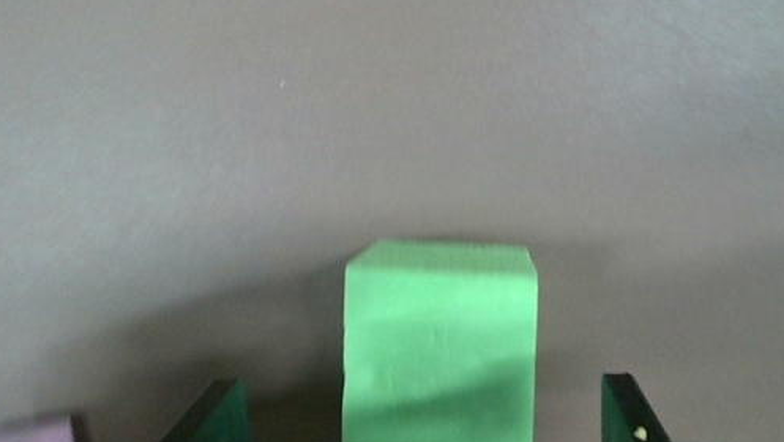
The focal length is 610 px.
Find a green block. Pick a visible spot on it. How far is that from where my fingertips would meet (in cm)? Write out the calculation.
Where the fingertips would meet: at (425, 384), depth ≈ 16.4 cm
Green block: at (439, 318), depth ≈ 19.2 cm
Forward = object depth − fingertip depth = 19.2 − 16.4 = 2.8 cm
Right of the fingertips ≈ 0.2 cm
Down from the fingertips ≈ -1.1 cm
Straight-line distance = √(forward² + right² + down²) = √(2.8² + 0.2² + (-1.1)²) = 3.0 cm
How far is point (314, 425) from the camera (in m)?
0.250
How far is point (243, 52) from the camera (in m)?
0.249
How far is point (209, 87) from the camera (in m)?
0.250
